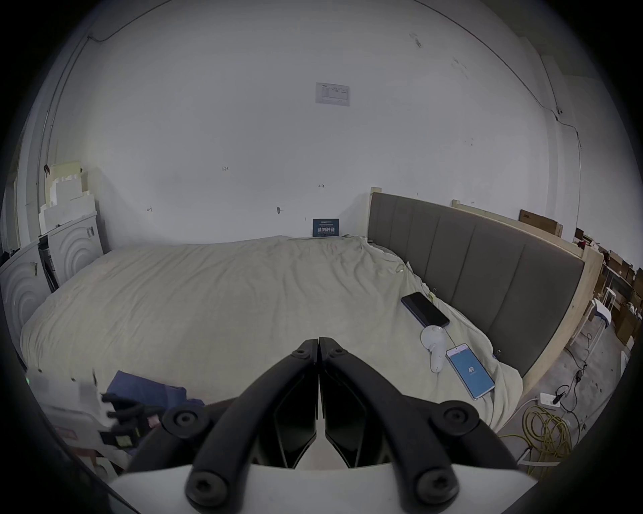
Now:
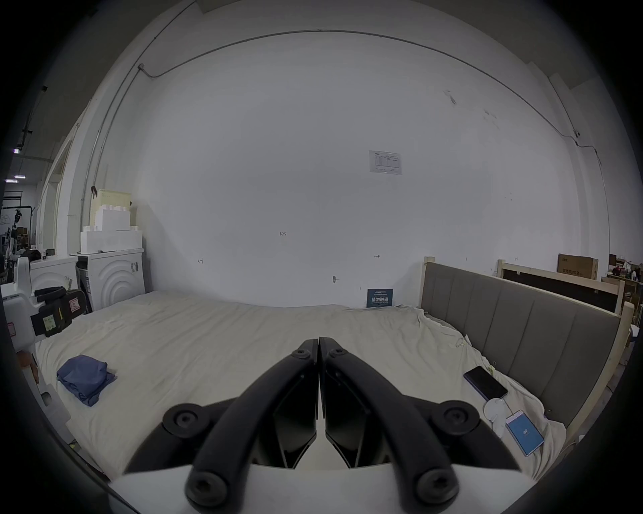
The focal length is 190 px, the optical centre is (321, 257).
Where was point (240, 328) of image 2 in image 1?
[185, 265]
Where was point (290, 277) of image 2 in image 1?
[235, 212]
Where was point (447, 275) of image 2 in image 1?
[390, 203]
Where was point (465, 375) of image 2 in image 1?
[402, 300]
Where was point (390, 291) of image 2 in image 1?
[336, 221]
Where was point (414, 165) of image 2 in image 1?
[365, 98]
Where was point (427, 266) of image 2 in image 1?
[373, 197]
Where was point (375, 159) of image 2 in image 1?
[322, 91]
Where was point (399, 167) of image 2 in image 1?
[348, 99]
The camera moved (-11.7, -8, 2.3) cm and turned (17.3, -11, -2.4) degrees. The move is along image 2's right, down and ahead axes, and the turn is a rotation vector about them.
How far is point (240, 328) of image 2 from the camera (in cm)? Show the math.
Match in image 1: (185, 265)
Lens distortion: too large to triangulate
Depth by eye ≈ 80.7 cm
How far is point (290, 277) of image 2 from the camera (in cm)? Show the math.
Match in image 1: (235, 212)
Lens distortion: too large to triangulate
Depth by eye ≈ 122.1 cm
